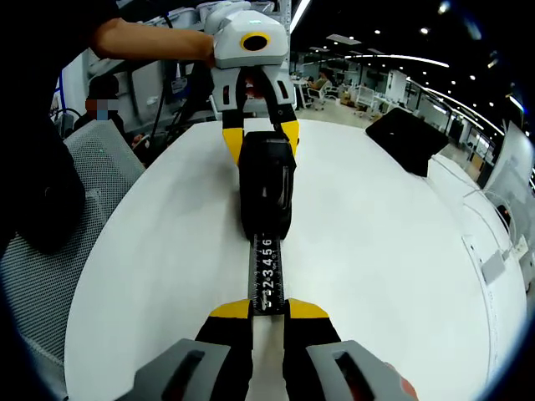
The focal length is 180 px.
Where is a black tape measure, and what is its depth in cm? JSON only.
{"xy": [268, 288], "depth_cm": 12.1}
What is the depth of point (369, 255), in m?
0.158
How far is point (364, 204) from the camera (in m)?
0.213
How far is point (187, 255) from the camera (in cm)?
15.7
